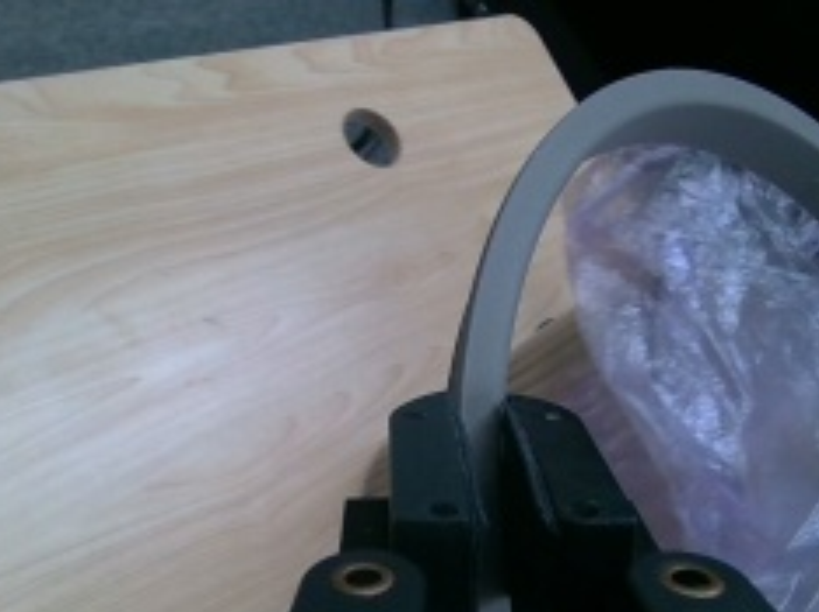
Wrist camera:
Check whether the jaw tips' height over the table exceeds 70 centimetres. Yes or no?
No.
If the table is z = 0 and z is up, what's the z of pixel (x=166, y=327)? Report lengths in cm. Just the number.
0.0
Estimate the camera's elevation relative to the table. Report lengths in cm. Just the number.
41.5
